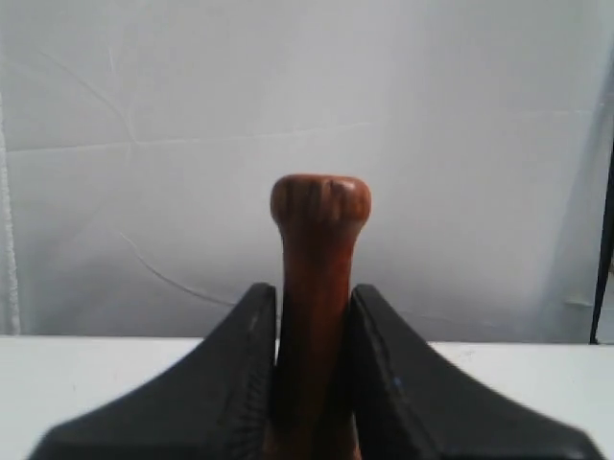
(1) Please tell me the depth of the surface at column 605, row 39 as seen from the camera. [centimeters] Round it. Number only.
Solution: 45
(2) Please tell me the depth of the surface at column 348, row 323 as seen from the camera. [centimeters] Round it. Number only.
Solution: 9
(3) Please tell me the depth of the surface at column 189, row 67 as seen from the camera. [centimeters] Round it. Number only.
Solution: 45
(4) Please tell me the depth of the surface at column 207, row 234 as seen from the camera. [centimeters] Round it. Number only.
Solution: 49
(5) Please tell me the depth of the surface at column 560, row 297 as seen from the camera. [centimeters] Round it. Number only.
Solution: 53
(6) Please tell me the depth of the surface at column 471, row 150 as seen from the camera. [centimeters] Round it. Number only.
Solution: 48
